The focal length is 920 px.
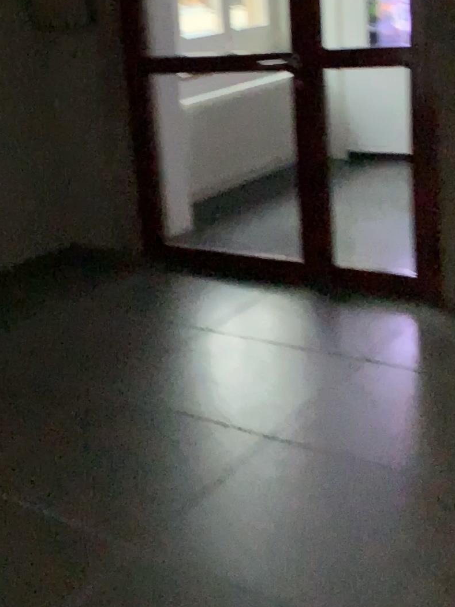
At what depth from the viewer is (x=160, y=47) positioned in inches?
178

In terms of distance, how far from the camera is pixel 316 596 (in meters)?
2.31

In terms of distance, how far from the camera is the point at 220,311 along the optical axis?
4255 mm

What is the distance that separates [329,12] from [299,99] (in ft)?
1.58

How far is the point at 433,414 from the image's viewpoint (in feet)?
10.3

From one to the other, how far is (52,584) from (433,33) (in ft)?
8.13

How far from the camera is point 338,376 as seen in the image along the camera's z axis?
3.49m

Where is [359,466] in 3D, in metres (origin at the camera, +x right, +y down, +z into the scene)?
(0.39, 0.48, 2.87)

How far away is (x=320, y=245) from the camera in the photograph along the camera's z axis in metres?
4.27

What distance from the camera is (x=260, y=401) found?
3.33 metres

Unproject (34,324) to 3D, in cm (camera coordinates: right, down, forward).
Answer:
(-89, 10, 426)

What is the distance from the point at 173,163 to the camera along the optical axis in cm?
492

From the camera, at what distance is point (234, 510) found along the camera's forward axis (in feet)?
8.81

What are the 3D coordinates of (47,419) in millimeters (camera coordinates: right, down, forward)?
(-641, 412, 3305)
